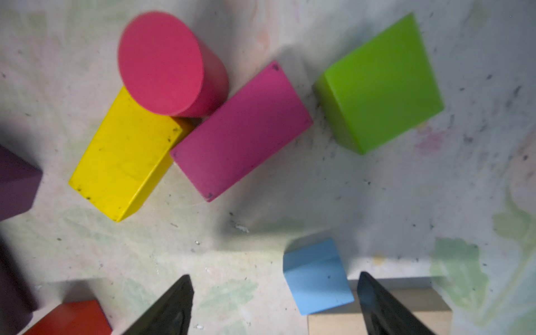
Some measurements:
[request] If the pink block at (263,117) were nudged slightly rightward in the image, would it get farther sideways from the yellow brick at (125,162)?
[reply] yes
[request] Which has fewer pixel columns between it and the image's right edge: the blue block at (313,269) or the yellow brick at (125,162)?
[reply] the blue block
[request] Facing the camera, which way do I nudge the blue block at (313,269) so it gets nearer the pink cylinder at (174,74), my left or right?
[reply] right
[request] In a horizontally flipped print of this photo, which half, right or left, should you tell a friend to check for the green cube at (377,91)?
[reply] left
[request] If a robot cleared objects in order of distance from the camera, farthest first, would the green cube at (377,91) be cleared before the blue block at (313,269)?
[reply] no
